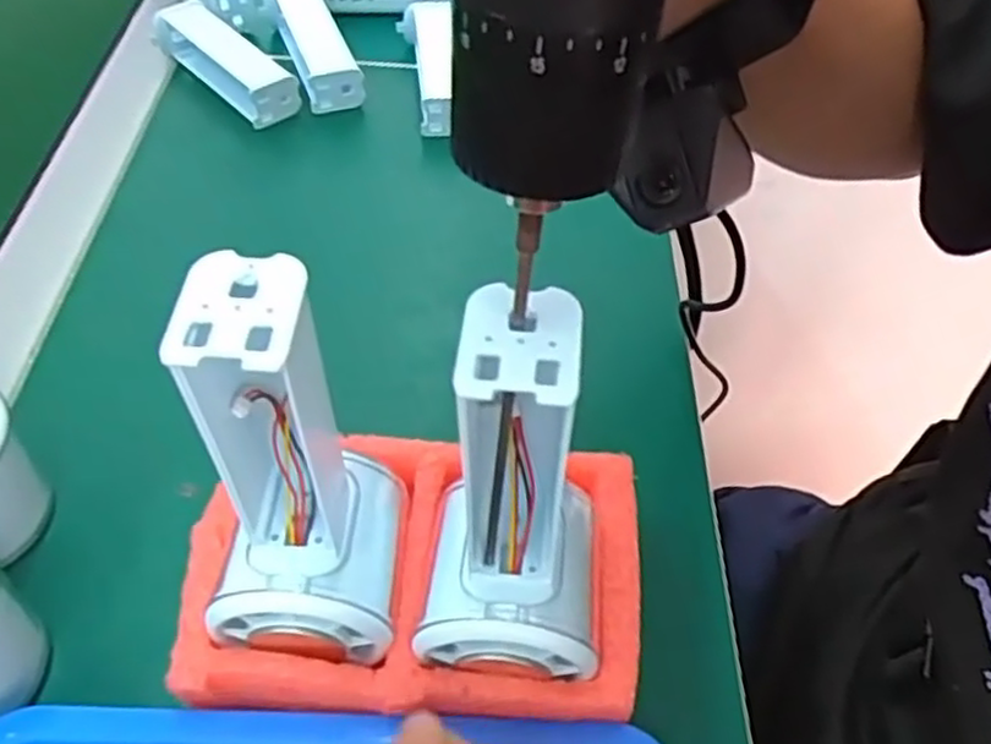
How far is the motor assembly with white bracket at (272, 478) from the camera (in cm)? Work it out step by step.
Edge pixels: (251, 256), (319, 656)
True size ≈ 11.0 cm
Size in pixels = √((319 − 251)² + (656 − 256)²) = 406 px
Focal length ≈ 840 px
Depth = focal length × true size ÷ size in pixels = 840 × 11.0 ÷ 406 = 22.8 cm
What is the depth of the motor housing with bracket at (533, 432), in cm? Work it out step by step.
Edge pixels: (553, 286), (513, 672)
True size ≈ 10.3 cm
Size in pixels = √((553 − 513)² + (672 − 286)²) = 388 px
Depth = focal length × true size ÷ size in pixels = 840 × 10.3 ÷ 388 = 22.3 cm
